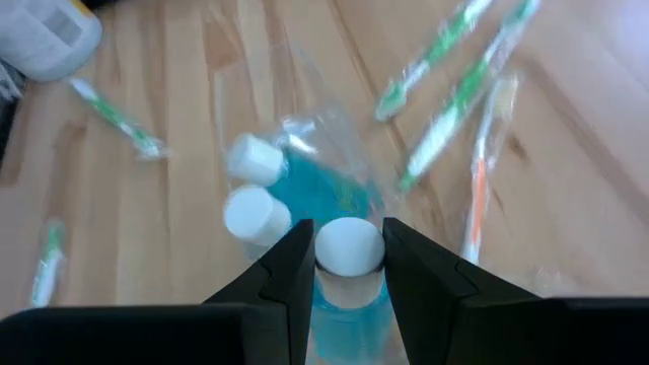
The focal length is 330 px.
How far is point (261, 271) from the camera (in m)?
0.071
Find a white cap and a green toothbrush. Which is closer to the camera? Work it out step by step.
White cap: pixel (256, 160), depth ≈ 15.4 cm
Green toothbrush: pixel (460, 25), depth ≈ 26.8 cm
Comparison: 15.4 < 26.8
Closer: white cap
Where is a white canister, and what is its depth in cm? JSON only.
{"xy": [51, 28], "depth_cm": 33.6}
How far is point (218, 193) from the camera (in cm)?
25.9
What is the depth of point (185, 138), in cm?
29.2
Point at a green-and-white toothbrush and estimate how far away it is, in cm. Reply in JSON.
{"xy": [149, 146], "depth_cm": 28.7}
